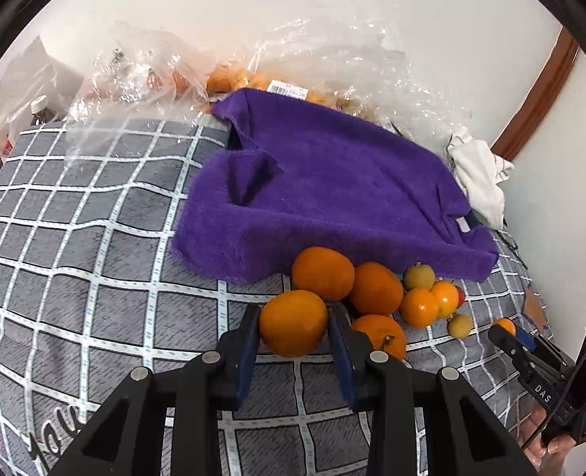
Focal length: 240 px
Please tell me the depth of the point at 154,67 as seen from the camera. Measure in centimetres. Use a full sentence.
Looking through the camera, the point at 154,67 is about 19.9 cm away.

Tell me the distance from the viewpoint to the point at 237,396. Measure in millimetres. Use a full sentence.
Seen from the camera, the point at 237,396 lies at a depth of 62 mm.

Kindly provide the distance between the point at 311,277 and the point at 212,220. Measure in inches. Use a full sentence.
The point at 311,277 and the point at 212,220 are 2.7 in apart.

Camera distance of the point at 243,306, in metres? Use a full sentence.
The range from the camera to the point at 243,306 is 0.140 m.

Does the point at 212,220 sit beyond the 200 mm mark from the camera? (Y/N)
N

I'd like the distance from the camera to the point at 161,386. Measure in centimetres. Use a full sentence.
Looking through the camera, the point at 161,386 is about 6.1 cm away.

